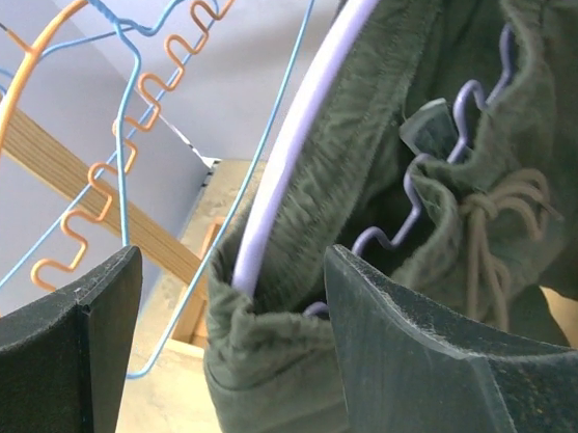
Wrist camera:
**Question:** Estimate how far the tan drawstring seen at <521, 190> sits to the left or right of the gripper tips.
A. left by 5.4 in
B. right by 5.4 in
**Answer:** B. right by 5.4 in

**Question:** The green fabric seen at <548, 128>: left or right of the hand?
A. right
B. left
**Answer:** A. right

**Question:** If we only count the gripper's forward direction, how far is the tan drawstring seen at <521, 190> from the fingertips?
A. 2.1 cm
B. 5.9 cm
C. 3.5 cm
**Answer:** B. 5.9 cm

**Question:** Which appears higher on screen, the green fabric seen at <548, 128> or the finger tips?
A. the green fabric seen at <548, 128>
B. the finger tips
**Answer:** A. the green fabric seen at <548, 128>

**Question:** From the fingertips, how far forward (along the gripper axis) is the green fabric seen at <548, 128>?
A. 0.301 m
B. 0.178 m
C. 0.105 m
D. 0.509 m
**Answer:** C. 0.105 m

